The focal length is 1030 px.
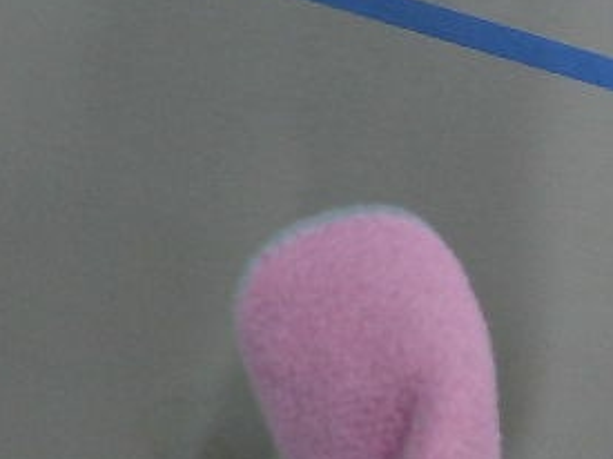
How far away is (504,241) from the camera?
1.085 feet

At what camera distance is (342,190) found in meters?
0.327

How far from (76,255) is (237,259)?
1.93 inches

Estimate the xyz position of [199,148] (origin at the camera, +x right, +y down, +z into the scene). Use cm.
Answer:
(-3.3, -2.5, 32.4)

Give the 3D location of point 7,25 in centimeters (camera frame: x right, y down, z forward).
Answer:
(-9.1, -6.2, 31.9)

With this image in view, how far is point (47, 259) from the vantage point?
1.058ft

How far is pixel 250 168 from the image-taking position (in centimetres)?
32.5

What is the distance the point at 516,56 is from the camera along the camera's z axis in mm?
327

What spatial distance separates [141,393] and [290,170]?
0.083m

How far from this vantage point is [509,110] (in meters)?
0.329

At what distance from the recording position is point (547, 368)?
0.333 metres

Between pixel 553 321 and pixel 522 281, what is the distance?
0.66 inches

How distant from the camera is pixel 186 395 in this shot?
327 mm

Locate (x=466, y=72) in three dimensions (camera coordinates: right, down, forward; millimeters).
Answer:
(52, -51, 327)

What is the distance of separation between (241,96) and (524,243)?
10.2 centimetres

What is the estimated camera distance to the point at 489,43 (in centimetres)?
32.7
